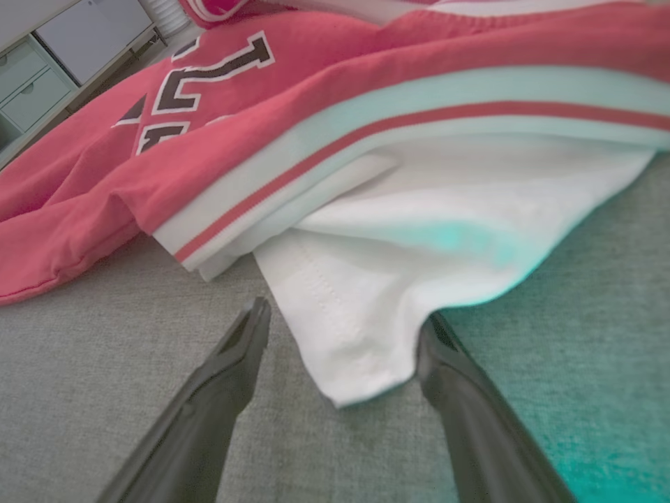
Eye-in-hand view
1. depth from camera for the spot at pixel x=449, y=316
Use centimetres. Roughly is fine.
9 cm
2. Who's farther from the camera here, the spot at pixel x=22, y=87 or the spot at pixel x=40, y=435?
The spot at pixel x=22, y=87
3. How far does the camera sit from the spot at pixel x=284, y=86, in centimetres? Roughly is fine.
16 cm
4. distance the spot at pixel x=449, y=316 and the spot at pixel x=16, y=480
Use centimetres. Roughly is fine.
17 cm
